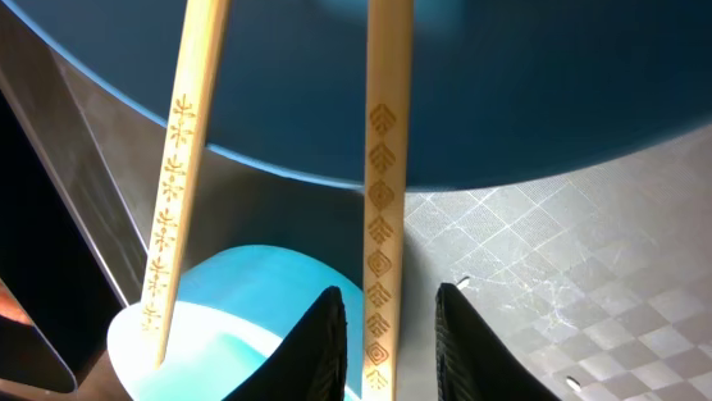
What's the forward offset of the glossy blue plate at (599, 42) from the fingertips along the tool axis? Roughly 0.012 m.
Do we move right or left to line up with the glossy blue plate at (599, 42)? That's right.
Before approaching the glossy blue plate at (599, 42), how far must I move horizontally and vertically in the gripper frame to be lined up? It's 0.043 m right and 0.060 m up in the gripper's frame.
